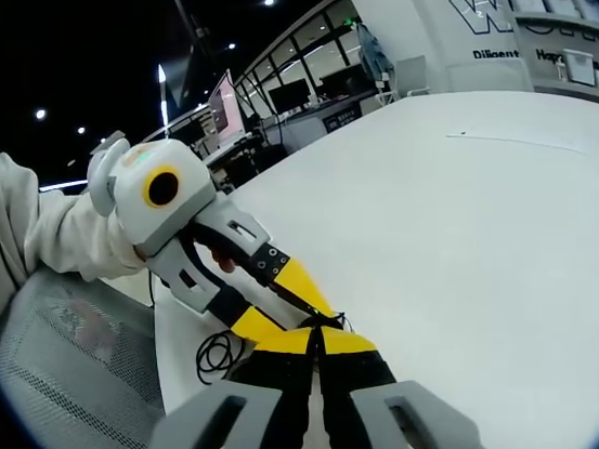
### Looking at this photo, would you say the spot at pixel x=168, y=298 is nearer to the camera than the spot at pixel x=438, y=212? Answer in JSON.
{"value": false}

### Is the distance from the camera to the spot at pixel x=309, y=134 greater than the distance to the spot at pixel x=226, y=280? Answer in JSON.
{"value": true}

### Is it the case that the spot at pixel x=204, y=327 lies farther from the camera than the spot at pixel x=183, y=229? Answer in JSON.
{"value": true}

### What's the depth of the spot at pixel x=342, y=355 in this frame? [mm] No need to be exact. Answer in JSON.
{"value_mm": 76}

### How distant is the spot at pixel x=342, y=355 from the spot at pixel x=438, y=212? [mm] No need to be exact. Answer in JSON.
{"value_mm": 189}

